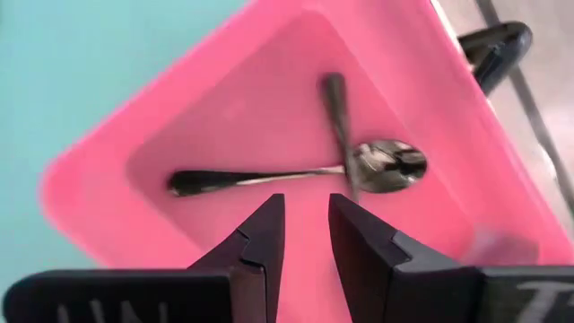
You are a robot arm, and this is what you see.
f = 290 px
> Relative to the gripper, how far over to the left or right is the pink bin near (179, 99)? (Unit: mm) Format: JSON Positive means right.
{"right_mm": -75}
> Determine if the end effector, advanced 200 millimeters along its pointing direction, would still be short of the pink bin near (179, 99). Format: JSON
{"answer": false}
